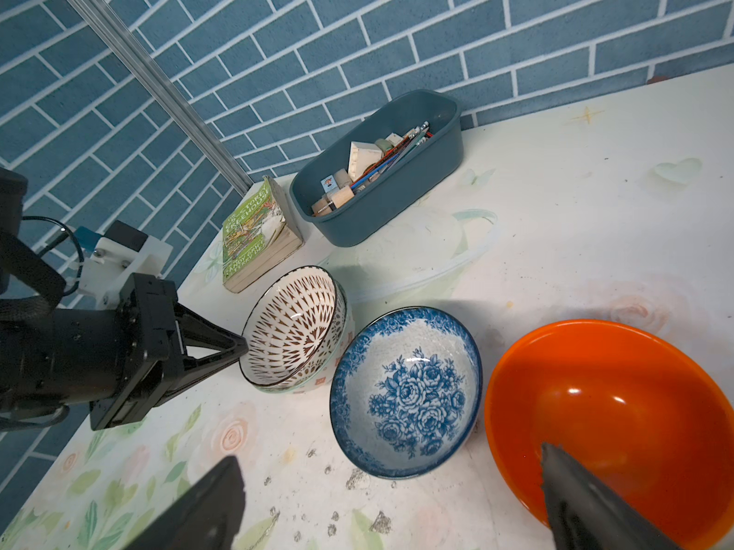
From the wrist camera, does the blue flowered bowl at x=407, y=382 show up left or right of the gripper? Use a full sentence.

Relative to my fingers, the blue flowered bowl at x=407, y=382 is on my right.

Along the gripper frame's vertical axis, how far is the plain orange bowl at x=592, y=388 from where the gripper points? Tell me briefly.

Move 58 millimeters down.

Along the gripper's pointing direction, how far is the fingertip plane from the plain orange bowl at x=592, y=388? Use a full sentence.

Along the gripper's pointing direction, the plain orange bowl at x=592, y=388 lies ahead of the fingertips by 94 millimeters.

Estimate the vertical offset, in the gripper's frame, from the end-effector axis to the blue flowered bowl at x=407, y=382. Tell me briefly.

The gripper should go 102 millimeters down.

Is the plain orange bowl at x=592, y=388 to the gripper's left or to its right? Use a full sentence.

Measured against the claw, the plain orange bowl at x=592, y=388 lies right.

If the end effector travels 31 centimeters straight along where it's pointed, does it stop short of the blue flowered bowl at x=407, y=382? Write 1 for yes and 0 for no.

0

